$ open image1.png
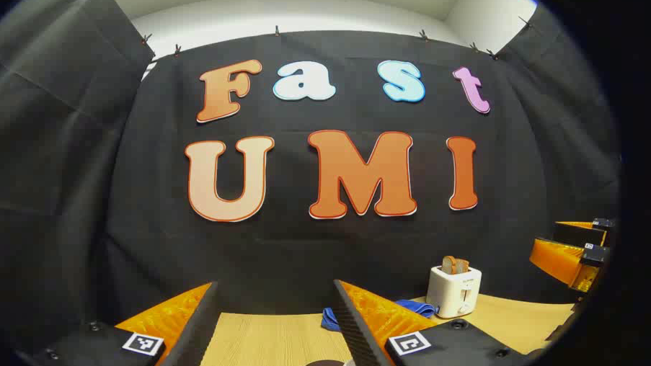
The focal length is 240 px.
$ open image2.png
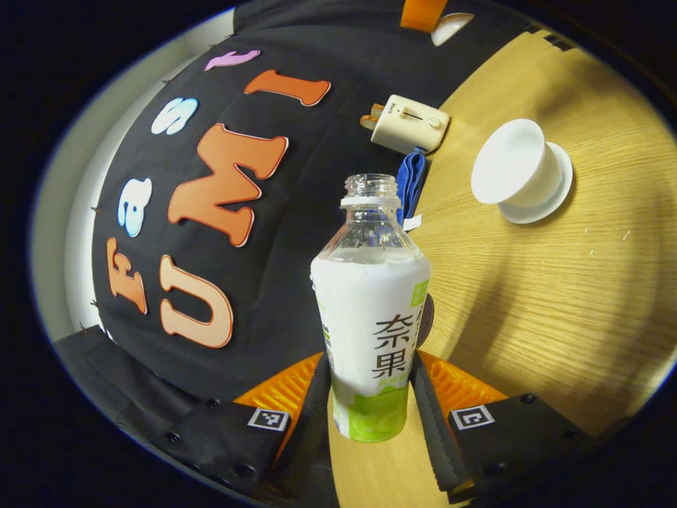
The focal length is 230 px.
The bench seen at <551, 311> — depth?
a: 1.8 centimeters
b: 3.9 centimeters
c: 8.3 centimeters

c: 8.3 centimeters

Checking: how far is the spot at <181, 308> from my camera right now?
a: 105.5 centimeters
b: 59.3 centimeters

b: 59.3 centimeters

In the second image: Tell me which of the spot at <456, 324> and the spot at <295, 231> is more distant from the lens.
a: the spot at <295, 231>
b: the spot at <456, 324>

a: the spot at <295, 231>

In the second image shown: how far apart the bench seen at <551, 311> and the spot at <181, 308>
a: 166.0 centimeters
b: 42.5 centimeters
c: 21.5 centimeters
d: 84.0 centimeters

d: 84.0 centimeters

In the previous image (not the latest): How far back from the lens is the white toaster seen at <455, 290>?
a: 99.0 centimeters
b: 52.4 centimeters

b: 52.4 centimeters

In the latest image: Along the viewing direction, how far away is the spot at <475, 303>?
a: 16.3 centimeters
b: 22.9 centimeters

a: 16.3 centimeters

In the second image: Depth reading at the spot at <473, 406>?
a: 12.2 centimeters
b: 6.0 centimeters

b: 6.0 centimeters

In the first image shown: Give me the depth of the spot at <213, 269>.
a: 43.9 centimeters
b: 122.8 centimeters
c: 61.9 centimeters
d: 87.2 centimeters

c: 61.9 centimeters

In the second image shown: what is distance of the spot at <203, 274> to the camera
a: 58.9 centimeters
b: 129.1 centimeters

a: 58.9 centimeters

